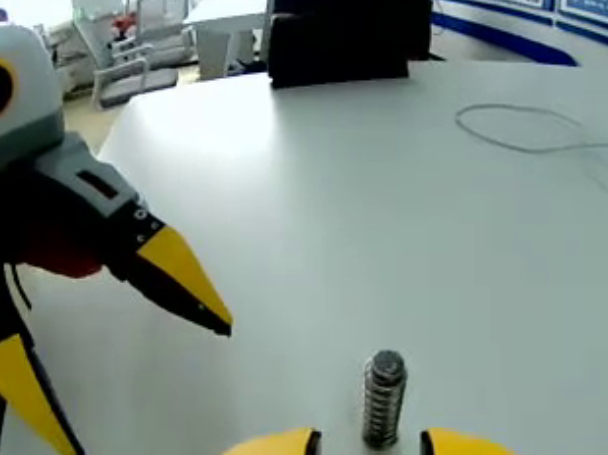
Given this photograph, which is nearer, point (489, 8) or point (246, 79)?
point (246, 79)

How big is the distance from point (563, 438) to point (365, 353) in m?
0.11

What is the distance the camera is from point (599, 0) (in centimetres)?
174.9

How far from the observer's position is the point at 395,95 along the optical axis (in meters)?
0.56

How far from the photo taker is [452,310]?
0.22 metres

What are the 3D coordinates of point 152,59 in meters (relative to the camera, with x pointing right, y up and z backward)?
(-1.214, 1.281, -2.876)

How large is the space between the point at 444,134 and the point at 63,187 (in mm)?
392

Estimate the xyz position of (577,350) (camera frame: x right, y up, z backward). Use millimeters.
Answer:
(151, -69, -187)

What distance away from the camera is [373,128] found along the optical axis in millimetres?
457

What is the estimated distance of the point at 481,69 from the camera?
70.5 cm

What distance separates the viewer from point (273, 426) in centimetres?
17.6

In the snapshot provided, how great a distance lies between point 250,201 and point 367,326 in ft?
0.53

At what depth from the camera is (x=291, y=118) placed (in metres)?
0.50

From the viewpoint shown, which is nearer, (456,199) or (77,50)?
(456,199)

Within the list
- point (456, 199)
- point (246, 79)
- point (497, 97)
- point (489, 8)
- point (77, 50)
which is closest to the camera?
point (456, 199)

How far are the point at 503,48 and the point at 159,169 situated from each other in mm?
3299

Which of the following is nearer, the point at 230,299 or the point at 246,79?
the point at 230,299

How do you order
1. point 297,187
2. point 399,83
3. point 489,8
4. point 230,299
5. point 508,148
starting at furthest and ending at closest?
point 489,8 → point 399,83 → point 508,148 → point 297,187 → point 230,299

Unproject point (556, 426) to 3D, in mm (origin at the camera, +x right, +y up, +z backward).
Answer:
(116, -96, -153)

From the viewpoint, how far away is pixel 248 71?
123.9 centimetres

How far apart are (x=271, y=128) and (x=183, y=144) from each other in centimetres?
10.5

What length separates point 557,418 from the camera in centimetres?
15.6

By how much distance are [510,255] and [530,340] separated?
7.7 centimetres
